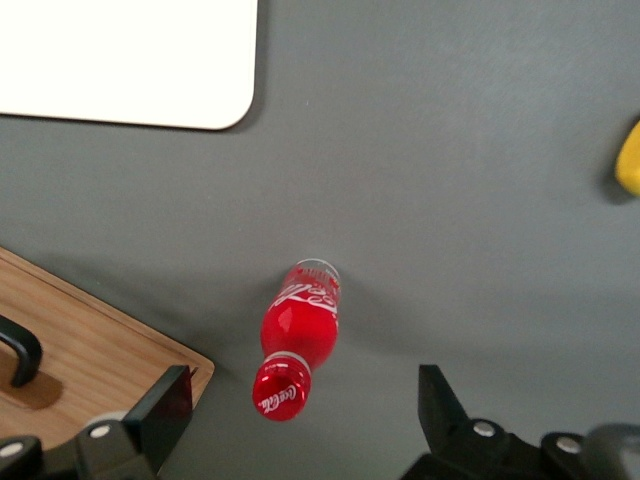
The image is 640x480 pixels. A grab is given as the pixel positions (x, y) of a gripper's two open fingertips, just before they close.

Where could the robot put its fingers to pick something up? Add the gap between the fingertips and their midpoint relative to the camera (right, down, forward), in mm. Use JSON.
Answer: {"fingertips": [[244, 354], [331, 377]], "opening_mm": 51, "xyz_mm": [-21, 71, 218]}

